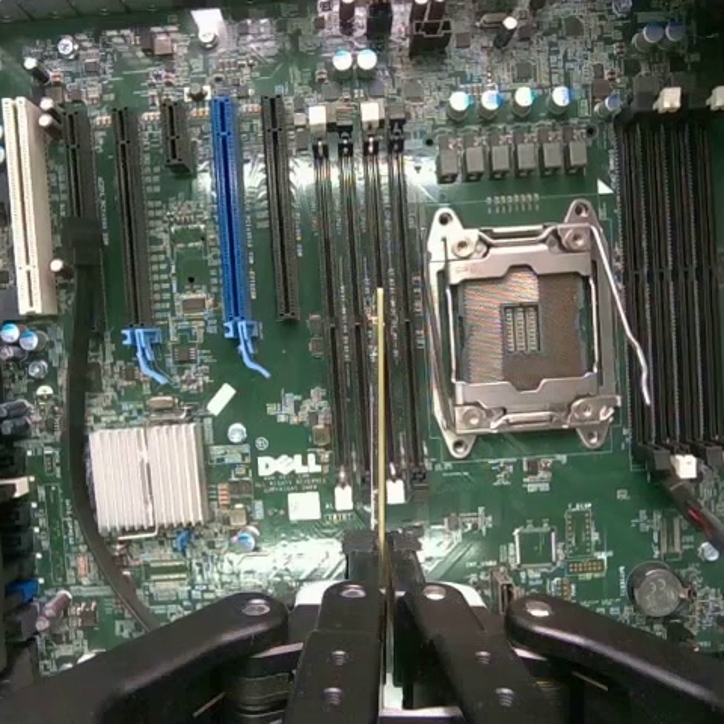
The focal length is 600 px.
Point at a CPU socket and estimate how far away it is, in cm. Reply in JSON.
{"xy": [521, 302], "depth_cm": 24.5}
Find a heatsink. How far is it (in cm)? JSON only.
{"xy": [147, 468], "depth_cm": 24.6}
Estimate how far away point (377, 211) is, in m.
0.245
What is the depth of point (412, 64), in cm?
24.5
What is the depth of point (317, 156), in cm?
24.4
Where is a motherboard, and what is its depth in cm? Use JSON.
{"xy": [323, 184], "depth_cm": 24.5}
